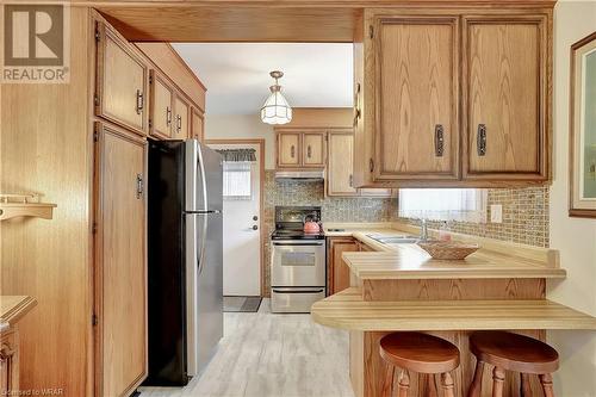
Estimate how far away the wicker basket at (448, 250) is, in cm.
199.7
